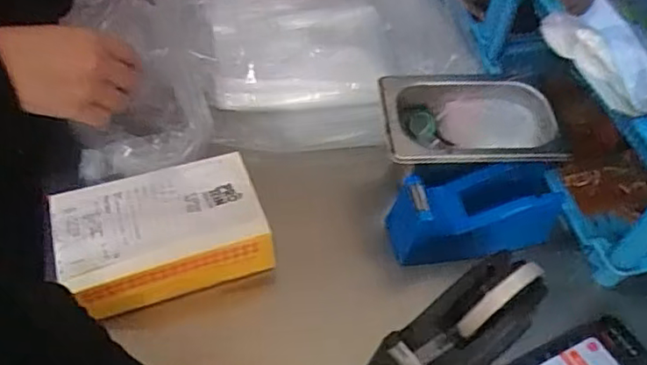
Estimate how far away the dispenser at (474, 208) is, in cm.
57.1
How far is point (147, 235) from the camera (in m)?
0.496
